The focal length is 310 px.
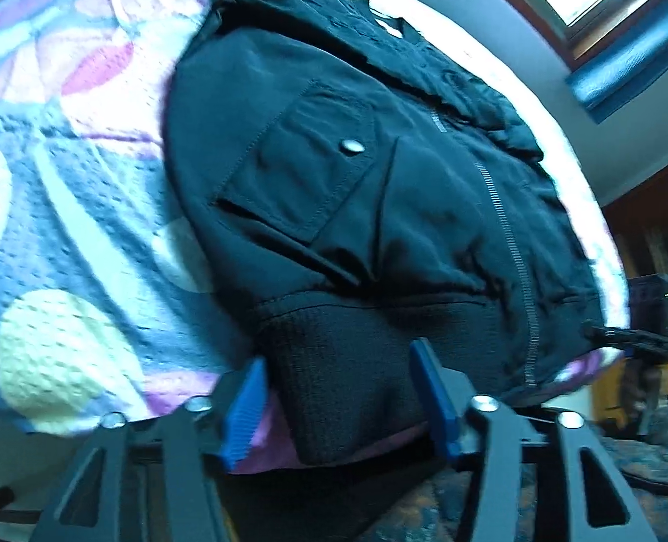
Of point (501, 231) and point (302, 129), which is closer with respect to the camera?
point (302, 129)

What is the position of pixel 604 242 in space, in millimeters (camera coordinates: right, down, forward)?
(694, -73, 552)

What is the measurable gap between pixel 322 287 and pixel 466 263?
93 millimetres

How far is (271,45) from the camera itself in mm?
188

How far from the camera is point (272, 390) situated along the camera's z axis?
0.116 m

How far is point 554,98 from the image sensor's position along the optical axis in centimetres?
94.2

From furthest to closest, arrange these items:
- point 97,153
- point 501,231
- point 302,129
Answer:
point 501,231 → point 302,129 → point 97,153

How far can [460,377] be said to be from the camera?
9.0 centimetres

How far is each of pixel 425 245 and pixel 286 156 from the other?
8.4cm

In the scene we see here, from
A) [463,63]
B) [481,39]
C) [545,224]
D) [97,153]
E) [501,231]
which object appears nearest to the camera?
[97,153]

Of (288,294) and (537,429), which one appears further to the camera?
(288,294)

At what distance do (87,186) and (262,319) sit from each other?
10.5 cm

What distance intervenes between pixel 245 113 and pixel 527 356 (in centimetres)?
24.5

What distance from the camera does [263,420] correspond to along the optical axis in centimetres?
11.3

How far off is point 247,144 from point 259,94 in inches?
1.80

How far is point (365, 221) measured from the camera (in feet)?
0.475

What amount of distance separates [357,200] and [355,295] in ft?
0.159

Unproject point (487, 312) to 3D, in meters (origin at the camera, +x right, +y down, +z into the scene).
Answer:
(0.092, 0.025, 0.166)

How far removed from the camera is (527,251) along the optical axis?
0.686ft

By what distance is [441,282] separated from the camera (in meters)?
0.148

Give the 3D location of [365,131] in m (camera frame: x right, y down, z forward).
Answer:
(0.020, -0.088, 0.177)

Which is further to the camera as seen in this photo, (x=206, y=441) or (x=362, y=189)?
(x=362, y=189)

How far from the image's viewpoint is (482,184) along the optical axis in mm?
210
